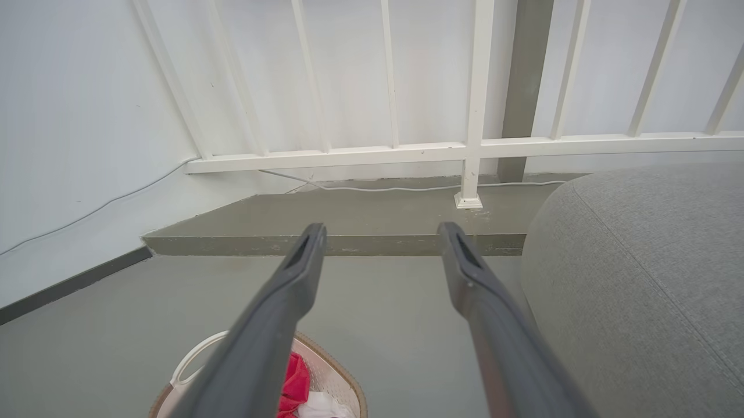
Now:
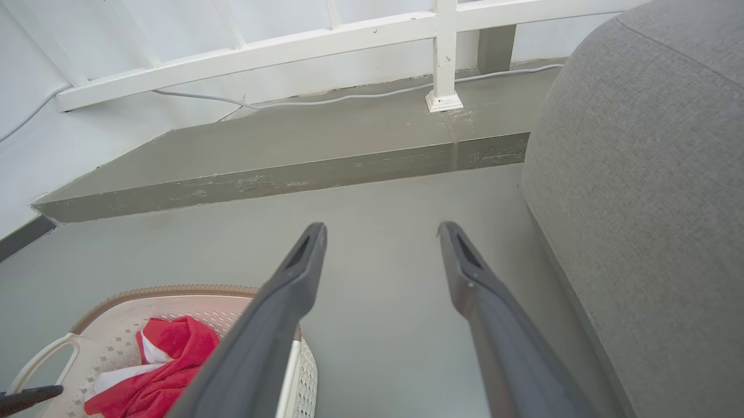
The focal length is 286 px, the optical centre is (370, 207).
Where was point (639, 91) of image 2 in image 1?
[574, 229]
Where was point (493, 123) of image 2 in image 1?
[504, 223]
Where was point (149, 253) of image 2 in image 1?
[230, 288]
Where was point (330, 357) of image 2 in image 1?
[369, 385]
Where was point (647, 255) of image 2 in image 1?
[577, 322]
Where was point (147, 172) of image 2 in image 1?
[237, 226]
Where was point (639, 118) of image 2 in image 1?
[573, 244]
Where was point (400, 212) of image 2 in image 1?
[428, 282]
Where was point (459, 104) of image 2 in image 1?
[479, 205]
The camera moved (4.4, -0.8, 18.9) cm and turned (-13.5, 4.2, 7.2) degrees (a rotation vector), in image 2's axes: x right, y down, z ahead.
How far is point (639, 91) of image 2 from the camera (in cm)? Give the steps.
Same point in image 1: (574, 229)
Lens distortion: too large to triangulate
Depth by eye: about 20.0 cm
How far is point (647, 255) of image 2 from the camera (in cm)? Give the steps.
Same point in image 1: (577, 322)
Lens distortion: too large to triangulate
Depth by eye: about 19.3 cm
